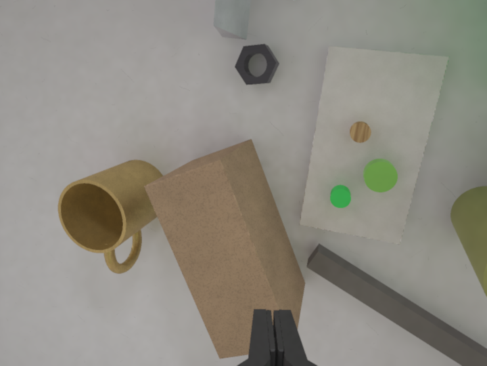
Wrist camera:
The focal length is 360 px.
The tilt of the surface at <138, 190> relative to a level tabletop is 90 degrees.
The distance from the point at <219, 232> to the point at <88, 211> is 6.4 inches.
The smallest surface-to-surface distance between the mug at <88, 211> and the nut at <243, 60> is 5.2 inches.
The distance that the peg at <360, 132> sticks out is 0.4 inches.
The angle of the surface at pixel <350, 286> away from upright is 90 degrees.
